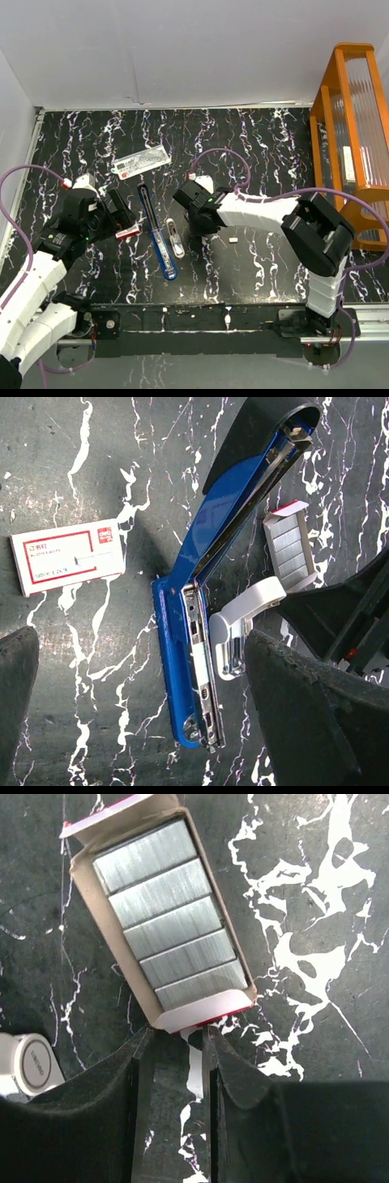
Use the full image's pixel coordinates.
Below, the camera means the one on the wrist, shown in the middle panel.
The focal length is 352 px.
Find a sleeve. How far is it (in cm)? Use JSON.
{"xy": [68, 555], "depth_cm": 22.4}
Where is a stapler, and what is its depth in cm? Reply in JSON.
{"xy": [214, 544], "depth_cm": 21.6}
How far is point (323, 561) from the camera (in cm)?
35.8
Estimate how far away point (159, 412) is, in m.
0.254
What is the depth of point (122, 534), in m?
0.255
